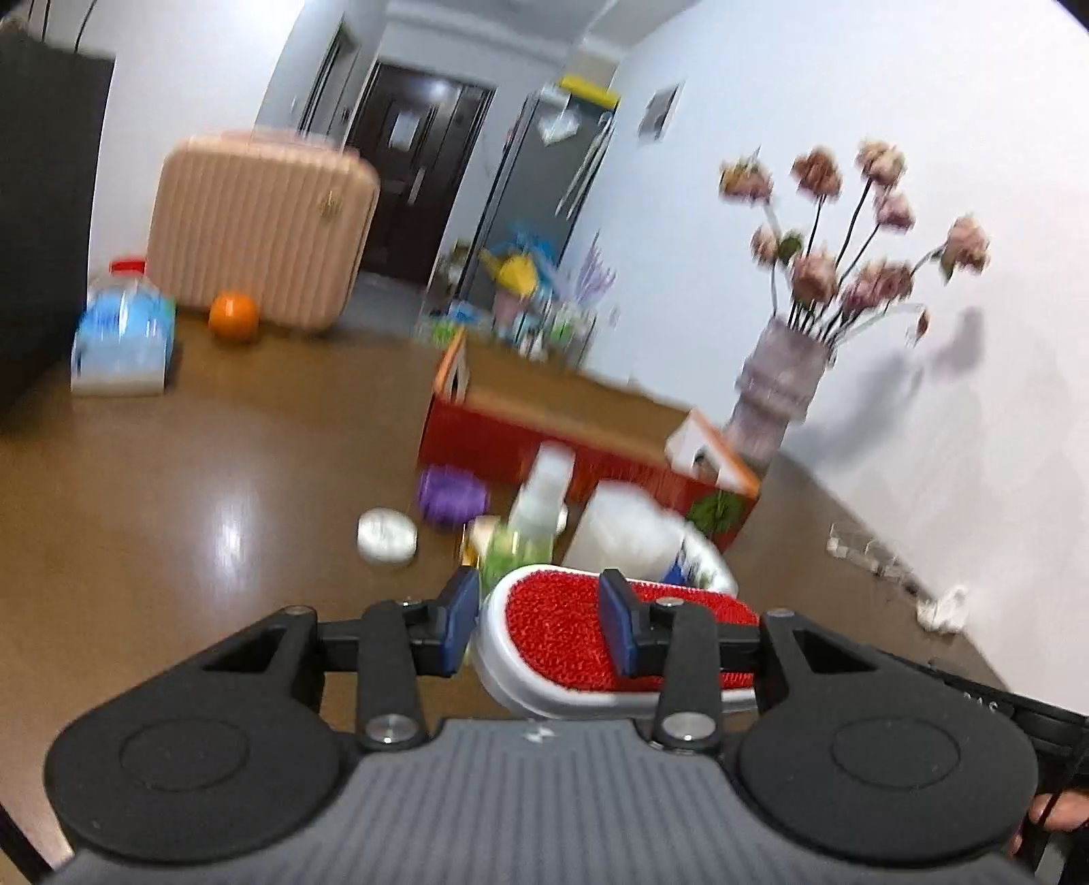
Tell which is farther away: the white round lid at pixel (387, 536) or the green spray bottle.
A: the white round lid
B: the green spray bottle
A
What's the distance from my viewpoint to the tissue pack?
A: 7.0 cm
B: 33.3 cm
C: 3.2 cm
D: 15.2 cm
B
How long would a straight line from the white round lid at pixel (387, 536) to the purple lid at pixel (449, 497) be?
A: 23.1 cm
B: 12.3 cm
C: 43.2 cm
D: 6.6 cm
D
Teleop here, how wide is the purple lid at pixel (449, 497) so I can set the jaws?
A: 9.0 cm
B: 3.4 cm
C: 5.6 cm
C
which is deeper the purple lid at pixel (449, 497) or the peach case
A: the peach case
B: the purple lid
A
